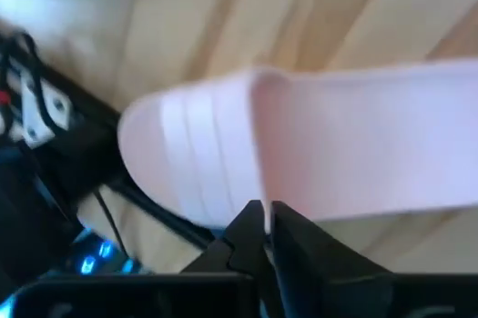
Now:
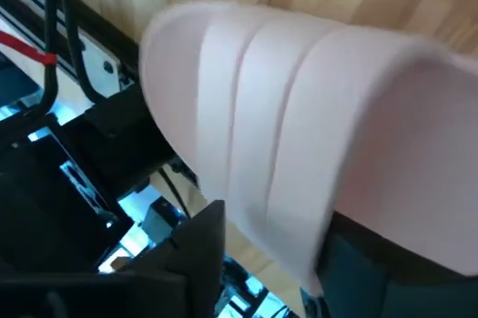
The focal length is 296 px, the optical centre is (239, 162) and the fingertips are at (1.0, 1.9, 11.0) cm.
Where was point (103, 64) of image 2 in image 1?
[54, 101]
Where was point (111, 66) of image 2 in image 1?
[62, 104]
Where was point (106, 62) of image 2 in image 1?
[57, 100]
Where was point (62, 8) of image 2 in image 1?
[27, 63]
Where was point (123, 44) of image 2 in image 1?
[72, 87]
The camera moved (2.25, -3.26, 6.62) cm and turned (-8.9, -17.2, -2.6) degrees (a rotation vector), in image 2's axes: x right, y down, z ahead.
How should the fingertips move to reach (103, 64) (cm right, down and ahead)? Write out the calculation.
Same point in image 1: (54, 101)
Lens distortion: small
Without the rotation = (54, 101) rotated by (8.9, 17.2, 2.6) degrees = (159, 56)
Shift in x = 159 - 103 = 56 px
Pixels from centre = 159 - 239 = -80 px
Depth = (focal length × move right - pixels from centre × move ahead) / shift = (296 × 2.25 - (-80) × 6.62) / 56 = (666 - (-529.6)) / 56 = 1195.6 / 56 = 21.3 cm
Right of the camera = (x - centre x) × depth / focal length = (103 - 239) × 21.3 / 296 = -9.8 cm
Down from the camera = (y - centre y) × depth / focal length = (64 - 162) × 21.3 / 296 = -7.1 cm
From the fingertips = (right, down, depth) - fingertips = (-9.8, -7.1, 21.3) - (1.0, 1.9, 11.0) = (-10.8, -9.0, 10.3) cm
If I closed now, would that point be between the fingertips? no
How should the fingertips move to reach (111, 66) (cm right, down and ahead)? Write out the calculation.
Same point in image 1: (62, 104)
Lens distortion: small
Without the rotation = (62, 104) rotated by (8.9, 17.2, 2.6) degrees = (166, 59)
Shift in x = 166 - 111 = 55 px
Pixels from centre = 166 - 239 = -73 px
Depth = (focal length × move right - pixels from centre × move ahead) / shift = (296 × 2.25 - (-73) × 6.62) / 55 = (666 - (-483.26)) / 55 = 1149.26 / 55 = 20.9 cm
Right of the camera = (x - centre x) × depth / focal length = (111 - 239) × 20.9 / 296 = -9.0 cm
Down from the camera = (y - centre y) × depth / focal length = (66 - 162) × 20.9 / 296 = -6.8 cm
From the fingertips = (right, down, depth) - fingertips = (-9.0, -6.8, 20.9) - (1.0, 1.9, 11.0) = (-10.0, -8.7, 9.9) cm
If I closed now, would that point be between the fingertips? no
